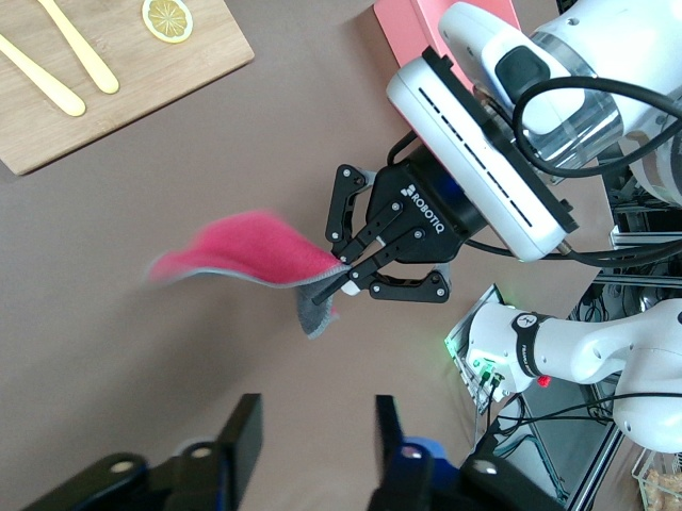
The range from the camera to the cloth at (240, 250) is 303 millimetres.
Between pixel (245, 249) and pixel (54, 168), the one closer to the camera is pixel (245, 249).
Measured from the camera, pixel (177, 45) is 540 millimetres away.
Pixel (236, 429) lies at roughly 130 millimetres from the camera.
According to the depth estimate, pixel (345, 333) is 711 millimetres from the camera.
